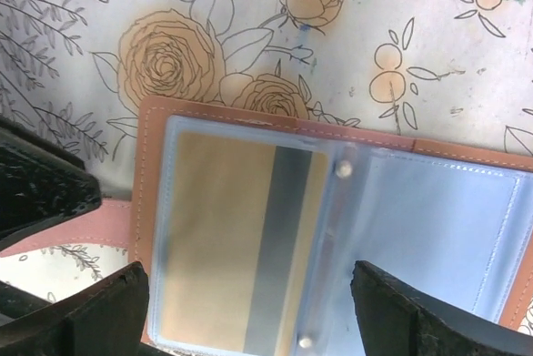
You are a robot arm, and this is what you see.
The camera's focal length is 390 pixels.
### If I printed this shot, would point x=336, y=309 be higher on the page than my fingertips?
No.

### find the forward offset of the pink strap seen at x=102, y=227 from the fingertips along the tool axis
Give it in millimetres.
21 millimetres.

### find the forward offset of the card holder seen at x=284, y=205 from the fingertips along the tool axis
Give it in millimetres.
17 millimetres.

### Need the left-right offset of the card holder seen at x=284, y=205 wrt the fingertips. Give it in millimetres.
13 millimetres right.

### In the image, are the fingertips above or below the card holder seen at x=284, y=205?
Below.

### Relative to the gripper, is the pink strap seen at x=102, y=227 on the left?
Yes.

